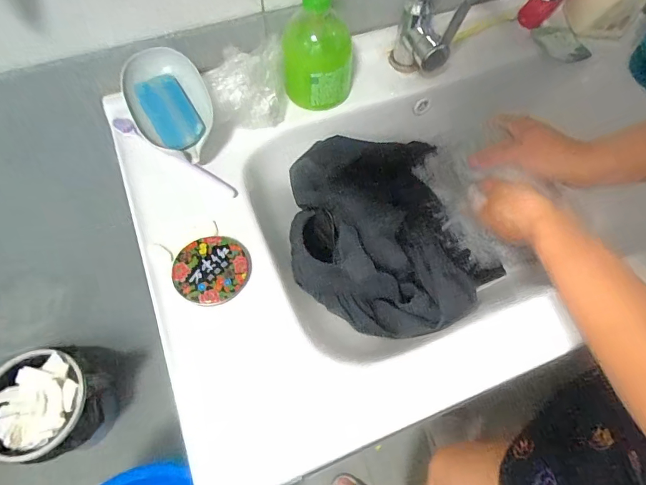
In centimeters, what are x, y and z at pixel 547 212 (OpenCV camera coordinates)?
(20.6, -2.8, 38.8)

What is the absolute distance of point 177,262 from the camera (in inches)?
16.45

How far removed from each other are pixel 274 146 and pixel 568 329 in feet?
1.27

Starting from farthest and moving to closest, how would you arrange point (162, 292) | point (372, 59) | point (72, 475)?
1. point (72, 475)
2. point (372, 59)
3. point (162, 292)

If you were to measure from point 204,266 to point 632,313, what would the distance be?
1.159 feet

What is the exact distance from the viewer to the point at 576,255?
1.123ft

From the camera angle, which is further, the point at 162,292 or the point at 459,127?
the point at 459,127

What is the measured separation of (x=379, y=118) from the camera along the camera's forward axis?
1.888ft

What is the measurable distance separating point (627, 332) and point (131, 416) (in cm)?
112.3

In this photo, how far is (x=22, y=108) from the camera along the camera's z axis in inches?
20.63

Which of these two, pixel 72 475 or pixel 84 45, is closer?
pixel 84 45

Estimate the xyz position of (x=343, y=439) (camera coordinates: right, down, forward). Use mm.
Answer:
(17, 163, 352)

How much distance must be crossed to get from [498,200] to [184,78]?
1.167 ft

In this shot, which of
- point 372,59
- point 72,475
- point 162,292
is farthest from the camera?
point 72,475

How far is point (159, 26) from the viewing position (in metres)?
0.49

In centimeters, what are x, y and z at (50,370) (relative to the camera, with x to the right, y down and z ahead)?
(-58.1, 27.3, 90.6)

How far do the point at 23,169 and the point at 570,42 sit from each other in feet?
2.64

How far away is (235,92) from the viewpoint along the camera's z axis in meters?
0.46

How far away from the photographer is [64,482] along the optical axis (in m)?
1.01

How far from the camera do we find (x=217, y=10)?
1.643ft

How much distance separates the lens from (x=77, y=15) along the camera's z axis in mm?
448

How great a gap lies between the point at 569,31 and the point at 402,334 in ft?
1.68
